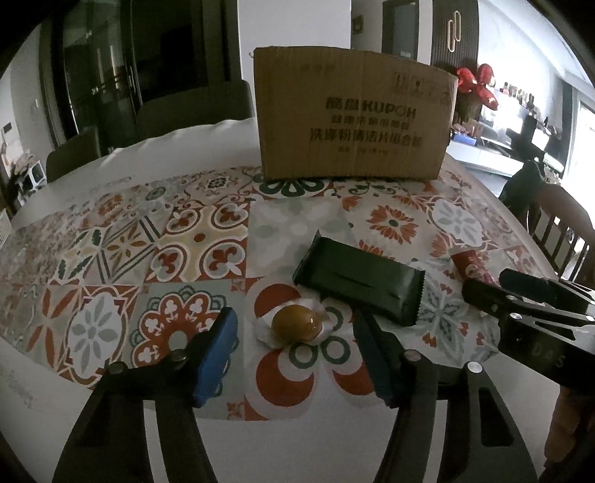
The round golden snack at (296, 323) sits 4.9 inches from the camera.
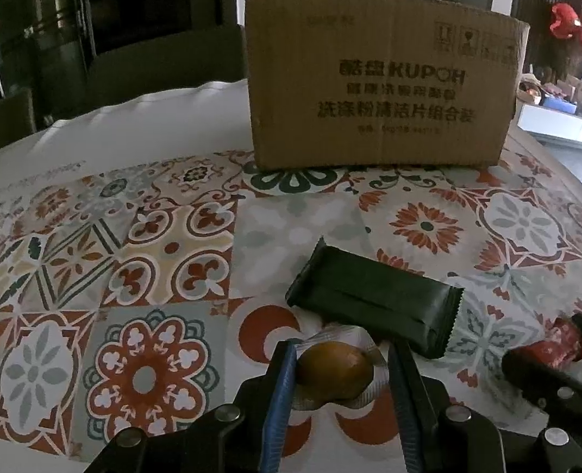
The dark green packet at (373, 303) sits 6.5 inches from the camera.
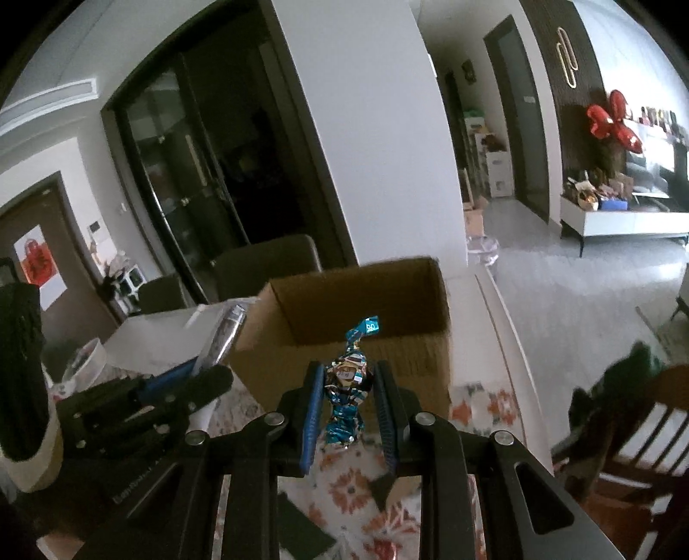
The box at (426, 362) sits 8.0 inches from the camera.
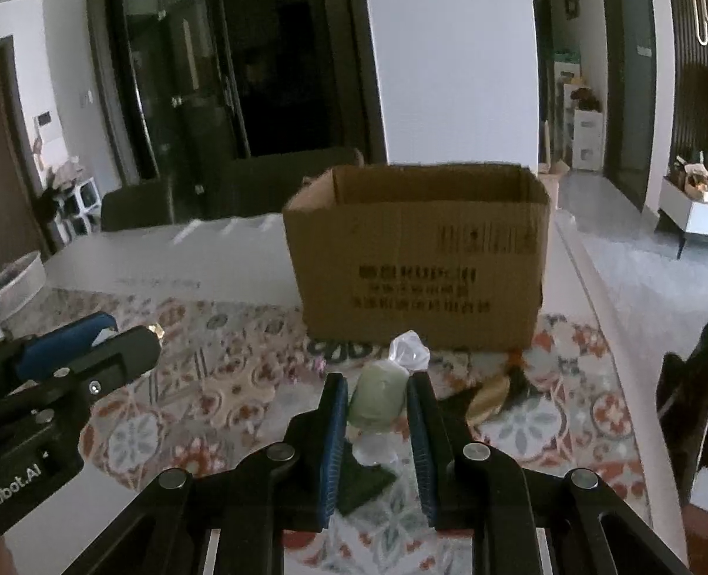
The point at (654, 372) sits 39.5 inches from the camera.
